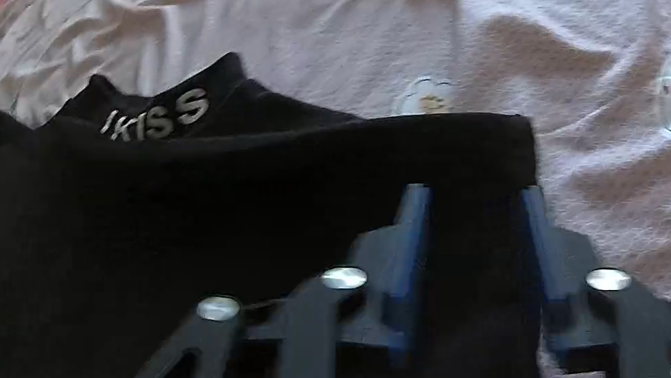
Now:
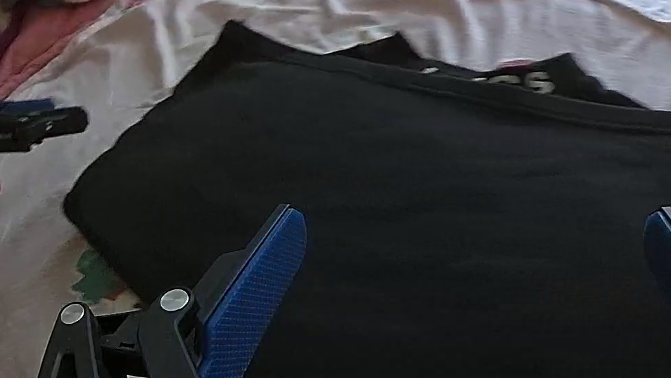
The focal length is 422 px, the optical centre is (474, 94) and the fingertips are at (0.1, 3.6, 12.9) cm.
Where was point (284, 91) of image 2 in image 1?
[8, 175]
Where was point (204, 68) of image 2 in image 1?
out of view
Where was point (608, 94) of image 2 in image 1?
[260, 100]
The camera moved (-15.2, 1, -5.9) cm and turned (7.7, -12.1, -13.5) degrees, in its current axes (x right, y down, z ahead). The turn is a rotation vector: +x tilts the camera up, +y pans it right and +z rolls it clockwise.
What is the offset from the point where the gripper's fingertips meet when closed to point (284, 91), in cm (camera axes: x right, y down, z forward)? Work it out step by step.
Same point in image 1: (8, 175)
Lens distortion: too large to triangulate
Depth by eye ~ 25.8 cm
Right of the camera ~ -12.5 cm
Down from the camera ~ -0.2 cm
Offset = (right, down, depth) - fingertips = (-12.5, -0.2, 25.8) - (0.1, 3.6, 12.9) = (-12.6, -3.8, 12.9) cm
Is that point where the fingertips would close? no
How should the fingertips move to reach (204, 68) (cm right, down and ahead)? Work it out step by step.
Same point in image 1: out of view, so can't triangulate
Depth by eye ~ 28.3 cm
Right of the camera ~ -21.3 cm
Down from the camera ~ -2.0 cm
Offset = (right, down, depth) - fingertips = (-21.3, -2.0, 28.3) - (0.1, 3.6, 12.9) = (-21.4, -5.6, 15.4) cm
Is that point where the fingertips would close? no
